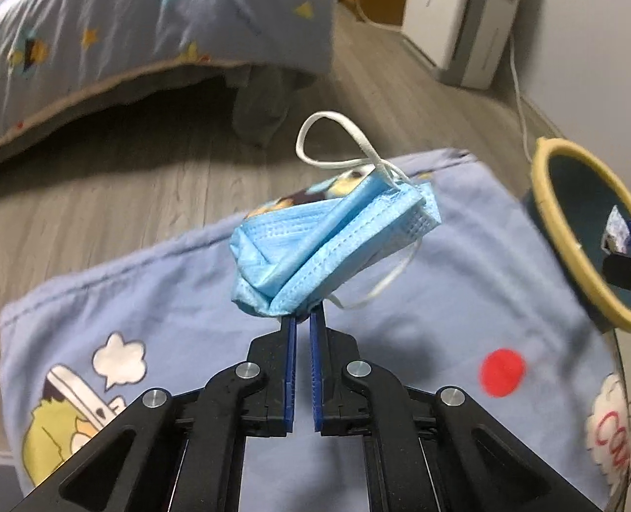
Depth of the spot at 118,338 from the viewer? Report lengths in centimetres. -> 17.6 cm
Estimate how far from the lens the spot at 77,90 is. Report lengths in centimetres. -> 40.6 cm
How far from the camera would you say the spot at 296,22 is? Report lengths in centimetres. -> 39.9 cm
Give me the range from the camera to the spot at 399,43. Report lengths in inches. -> 39.4 in
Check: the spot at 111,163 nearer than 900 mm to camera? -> yes
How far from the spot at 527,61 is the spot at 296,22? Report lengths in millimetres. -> 825 mm
